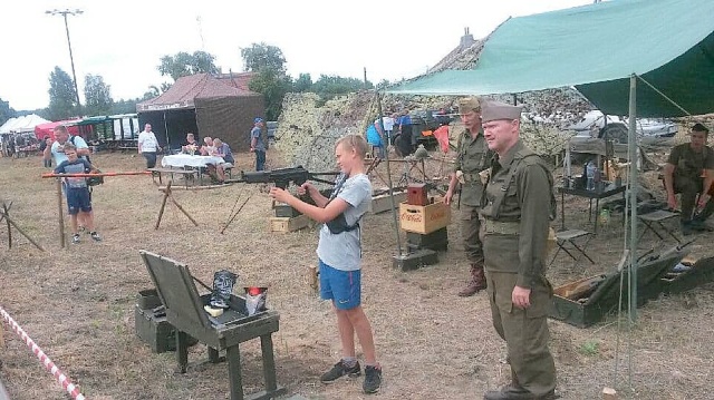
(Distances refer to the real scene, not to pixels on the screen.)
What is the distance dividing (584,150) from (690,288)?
5.72 m

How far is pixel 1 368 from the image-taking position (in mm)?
4680

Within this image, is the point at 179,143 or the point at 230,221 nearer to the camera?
the point at 230,221

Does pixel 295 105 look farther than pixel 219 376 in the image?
Yes

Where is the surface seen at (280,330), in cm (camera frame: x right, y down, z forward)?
(-67, 114, 543)

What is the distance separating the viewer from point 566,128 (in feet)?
52.0

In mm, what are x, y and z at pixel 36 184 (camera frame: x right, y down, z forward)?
(-9702, -472, 18844)

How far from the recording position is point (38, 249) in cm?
888

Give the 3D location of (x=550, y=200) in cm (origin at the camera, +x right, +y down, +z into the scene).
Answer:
(100, 0, 321)

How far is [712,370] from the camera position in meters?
4.23

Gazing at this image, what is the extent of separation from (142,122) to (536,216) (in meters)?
27.6

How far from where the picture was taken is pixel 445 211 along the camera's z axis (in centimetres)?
750

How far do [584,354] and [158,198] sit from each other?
446 inches

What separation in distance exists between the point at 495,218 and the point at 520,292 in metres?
0.42

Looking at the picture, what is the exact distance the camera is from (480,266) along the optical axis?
19.6 feet

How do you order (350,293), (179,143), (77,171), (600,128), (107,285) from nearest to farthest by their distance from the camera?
(350,293)
(107,285)
(77,171)
(600,128)
(179,143)

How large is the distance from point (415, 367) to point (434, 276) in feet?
7.57

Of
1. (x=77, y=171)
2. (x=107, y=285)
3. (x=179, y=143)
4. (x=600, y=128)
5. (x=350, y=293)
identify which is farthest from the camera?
(x=179, y=143)

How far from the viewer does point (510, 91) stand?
5.83 m

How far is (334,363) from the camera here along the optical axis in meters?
4.65

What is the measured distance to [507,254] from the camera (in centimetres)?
334

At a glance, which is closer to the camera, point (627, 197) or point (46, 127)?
point (627, 197)

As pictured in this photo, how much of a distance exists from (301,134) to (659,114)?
9.63 metres
